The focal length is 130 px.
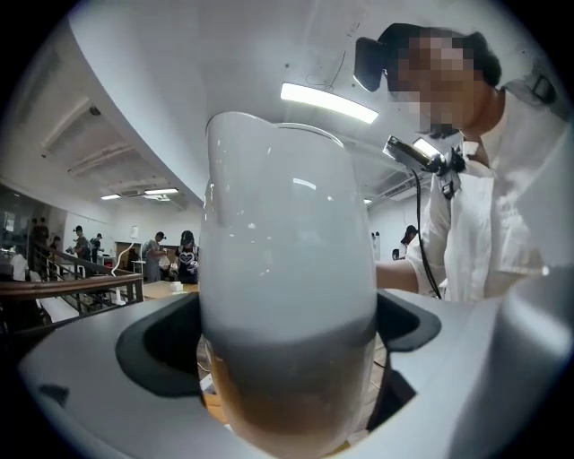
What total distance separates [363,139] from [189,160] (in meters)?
3.32

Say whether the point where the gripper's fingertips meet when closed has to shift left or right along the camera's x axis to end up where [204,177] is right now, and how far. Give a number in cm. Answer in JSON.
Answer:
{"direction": "left", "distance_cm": 157.1}

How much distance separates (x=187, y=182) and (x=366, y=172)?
427.6cm

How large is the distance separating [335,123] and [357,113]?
1.04 m

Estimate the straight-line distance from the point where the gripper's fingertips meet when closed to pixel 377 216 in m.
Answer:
6.17

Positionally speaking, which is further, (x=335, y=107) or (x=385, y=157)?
(x=385, y=157)

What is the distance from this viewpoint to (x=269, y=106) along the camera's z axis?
182.9 centimetres

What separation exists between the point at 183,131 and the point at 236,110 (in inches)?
40.99

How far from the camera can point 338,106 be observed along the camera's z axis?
1206mm

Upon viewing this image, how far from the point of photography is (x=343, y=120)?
203.1 cm

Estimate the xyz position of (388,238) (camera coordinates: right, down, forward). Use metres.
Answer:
(3.784, 0.362, 4.432)

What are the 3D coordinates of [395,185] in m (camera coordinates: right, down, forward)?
(3.773, -1.541, 3.955)

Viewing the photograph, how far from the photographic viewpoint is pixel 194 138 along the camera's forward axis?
1625 millimetres

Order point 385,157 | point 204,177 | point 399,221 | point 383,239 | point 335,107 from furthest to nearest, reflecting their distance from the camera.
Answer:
point 383,239 → point 399,221 → point 385,157 → point 204,177 → point 335,107

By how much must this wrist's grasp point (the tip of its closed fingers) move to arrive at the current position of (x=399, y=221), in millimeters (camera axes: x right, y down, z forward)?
(3965, -290, 3945)

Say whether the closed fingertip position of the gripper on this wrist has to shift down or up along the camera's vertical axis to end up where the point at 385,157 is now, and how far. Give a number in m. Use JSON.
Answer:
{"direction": "up", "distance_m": 1.862}

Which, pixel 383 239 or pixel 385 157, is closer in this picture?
pixel 385 157

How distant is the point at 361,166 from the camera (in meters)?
3.23

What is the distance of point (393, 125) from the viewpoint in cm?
188.7

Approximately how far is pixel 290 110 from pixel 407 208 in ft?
15.45

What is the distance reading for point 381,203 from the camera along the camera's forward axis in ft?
15.92

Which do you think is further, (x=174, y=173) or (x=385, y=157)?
(x=385, y=157)

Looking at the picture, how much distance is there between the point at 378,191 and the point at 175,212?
24.841 ft

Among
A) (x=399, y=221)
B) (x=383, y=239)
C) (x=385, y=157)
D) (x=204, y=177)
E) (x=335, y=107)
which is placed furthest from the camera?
(x=383, y=239)

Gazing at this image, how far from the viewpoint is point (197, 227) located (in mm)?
4245

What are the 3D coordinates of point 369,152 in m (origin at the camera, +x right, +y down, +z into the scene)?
(1.881, -1.774, 2.653)

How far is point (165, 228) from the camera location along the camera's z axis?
12.602 ft
